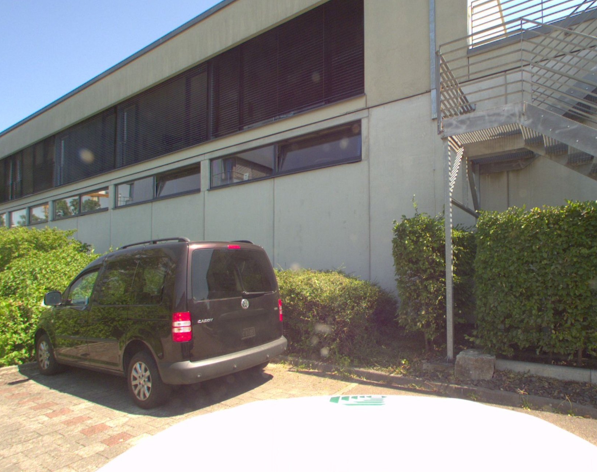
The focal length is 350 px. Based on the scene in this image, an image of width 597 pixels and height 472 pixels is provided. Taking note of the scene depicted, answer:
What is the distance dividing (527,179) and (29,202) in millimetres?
22937

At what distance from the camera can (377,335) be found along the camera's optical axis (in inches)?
218

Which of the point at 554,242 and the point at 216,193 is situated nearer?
the point at 554,242

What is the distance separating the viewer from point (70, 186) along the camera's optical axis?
1770cm

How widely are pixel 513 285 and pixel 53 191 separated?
802 inches

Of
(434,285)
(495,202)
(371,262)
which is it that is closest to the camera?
(434,285)

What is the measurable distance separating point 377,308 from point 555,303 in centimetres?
278

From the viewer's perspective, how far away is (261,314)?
4501 mm

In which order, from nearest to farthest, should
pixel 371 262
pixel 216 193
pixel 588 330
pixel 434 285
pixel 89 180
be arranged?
pixel 588 330
pixel 434 285
pixel 371 262
pixel 216 193
pixel 89 180

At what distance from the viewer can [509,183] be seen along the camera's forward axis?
6049 millimetres

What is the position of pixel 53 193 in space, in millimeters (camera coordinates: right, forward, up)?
(-11131, 18729, 1830)

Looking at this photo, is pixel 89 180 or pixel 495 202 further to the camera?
pixel 89 180

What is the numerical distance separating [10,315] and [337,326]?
5548mm

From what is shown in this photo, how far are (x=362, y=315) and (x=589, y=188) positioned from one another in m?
4.21

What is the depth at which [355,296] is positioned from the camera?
5701mm

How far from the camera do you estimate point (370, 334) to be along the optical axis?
17.7 feet

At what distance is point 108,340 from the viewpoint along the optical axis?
4678 millimetres

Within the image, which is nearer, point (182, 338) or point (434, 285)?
point (182, 338)

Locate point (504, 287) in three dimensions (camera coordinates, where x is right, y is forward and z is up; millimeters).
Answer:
(2532, 3976, -624)

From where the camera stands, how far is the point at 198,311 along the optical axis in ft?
13.1

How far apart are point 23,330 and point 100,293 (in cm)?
302

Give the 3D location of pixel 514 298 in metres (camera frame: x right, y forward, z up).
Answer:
(2.61, 3.89, -0.74)

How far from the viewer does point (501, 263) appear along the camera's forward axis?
4013 millimetres
